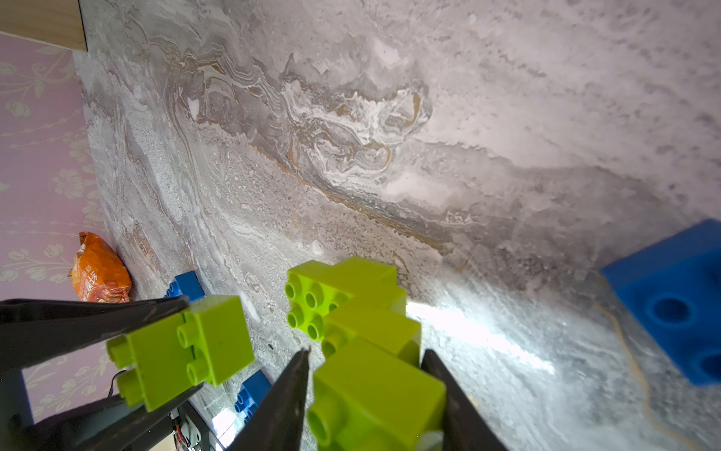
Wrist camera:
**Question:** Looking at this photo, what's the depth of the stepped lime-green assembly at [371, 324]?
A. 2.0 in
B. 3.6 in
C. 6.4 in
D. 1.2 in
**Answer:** B

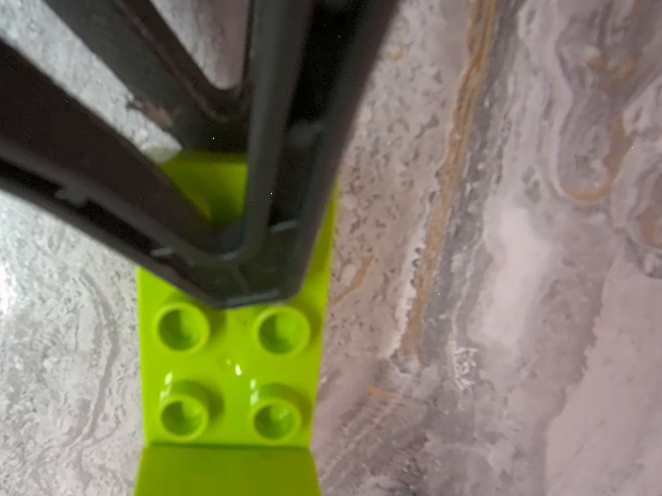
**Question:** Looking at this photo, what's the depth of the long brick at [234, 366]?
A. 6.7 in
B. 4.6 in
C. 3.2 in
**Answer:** C

